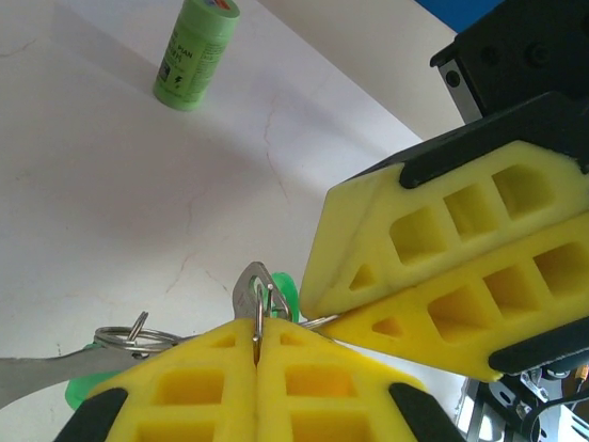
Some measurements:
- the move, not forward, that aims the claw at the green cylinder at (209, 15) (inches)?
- 1.5 inches to the left and 1.9 inches up
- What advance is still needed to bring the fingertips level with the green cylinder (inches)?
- ~12.1 inches
